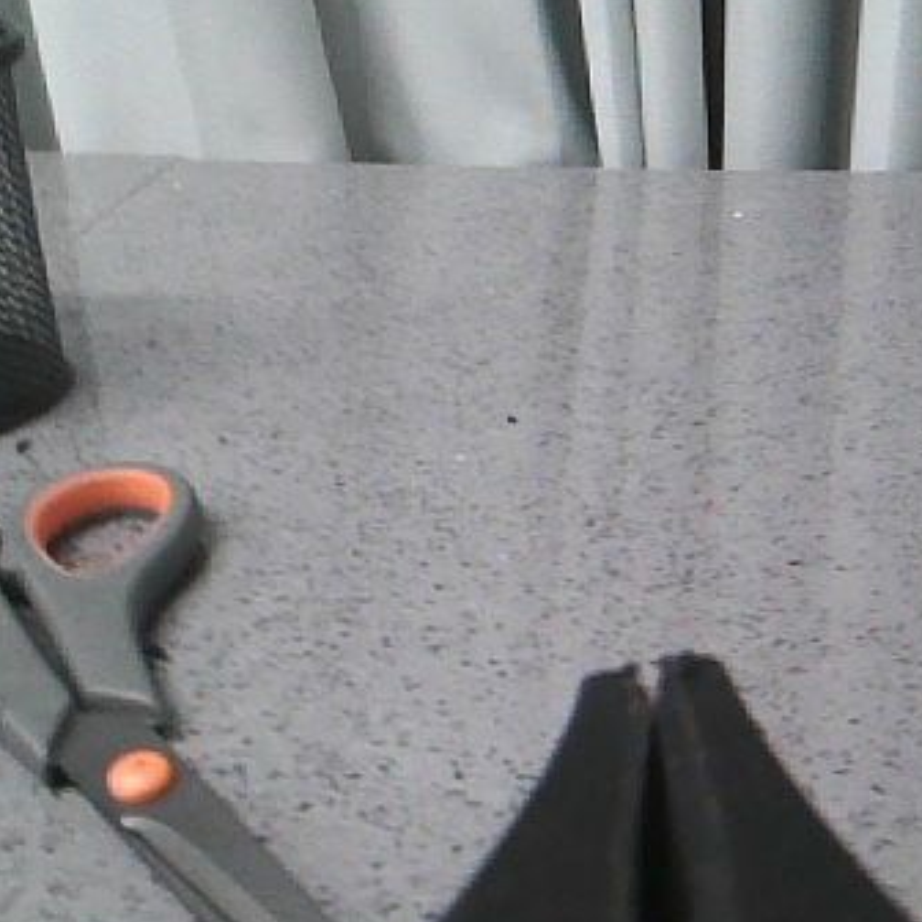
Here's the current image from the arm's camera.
Projected onto the approach axis, the distance from the fingertips to the scissors at [50, 673] comes to 11.8 cm.
Laterally, the scissors at [50, 673] lies away from the gripper tips by 11.1 cm left.
